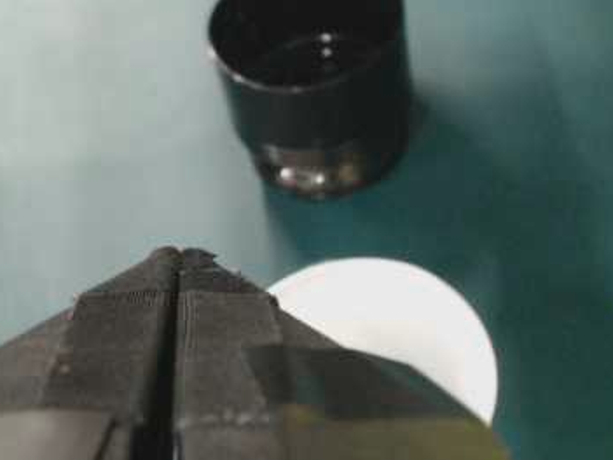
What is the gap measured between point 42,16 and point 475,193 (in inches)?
9.17

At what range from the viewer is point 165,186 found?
449mm

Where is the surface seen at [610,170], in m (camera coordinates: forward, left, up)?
(0.425, -0.115, 0.022)

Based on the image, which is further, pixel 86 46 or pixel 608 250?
pixel 86 46

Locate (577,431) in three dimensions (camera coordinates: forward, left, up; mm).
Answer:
(361, -89, -66)

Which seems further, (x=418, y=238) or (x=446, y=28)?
(x=446, y=28)

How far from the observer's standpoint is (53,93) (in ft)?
1.611

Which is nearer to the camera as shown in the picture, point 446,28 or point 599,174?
point 599,174

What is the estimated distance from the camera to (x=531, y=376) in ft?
1.231

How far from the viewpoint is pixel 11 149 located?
1.552ft

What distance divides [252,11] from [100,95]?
12.0 centimetres

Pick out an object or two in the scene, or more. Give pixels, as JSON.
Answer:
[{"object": "holder", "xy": [313, 70]}]

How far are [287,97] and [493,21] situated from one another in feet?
0.534

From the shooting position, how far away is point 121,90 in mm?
487

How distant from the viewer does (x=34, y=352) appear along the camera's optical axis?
0.280 ft

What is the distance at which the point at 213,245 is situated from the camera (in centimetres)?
42.6

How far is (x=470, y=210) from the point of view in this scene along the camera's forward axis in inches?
16.57

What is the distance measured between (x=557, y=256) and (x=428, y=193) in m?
0.056
